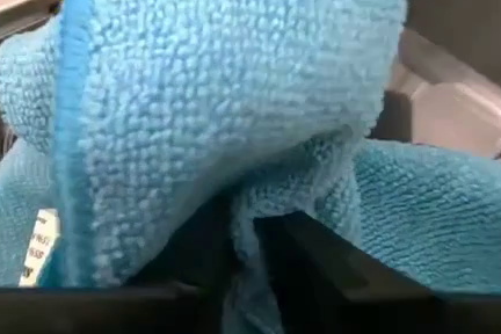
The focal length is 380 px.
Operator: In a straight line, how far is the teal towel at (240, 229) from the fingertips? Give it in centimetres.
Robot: 2.7
